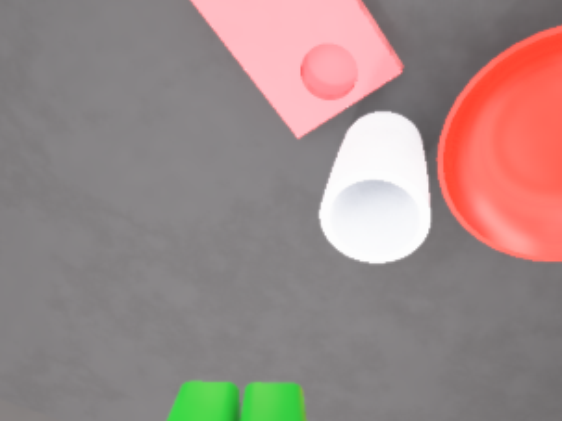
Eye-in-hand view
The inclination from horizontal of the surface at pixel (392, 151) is 88 deg.
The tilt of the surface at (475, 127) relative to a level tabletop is 35 deg.
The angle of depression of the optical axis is 56 deg.
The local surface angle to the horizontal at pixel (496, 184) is 27 deg.
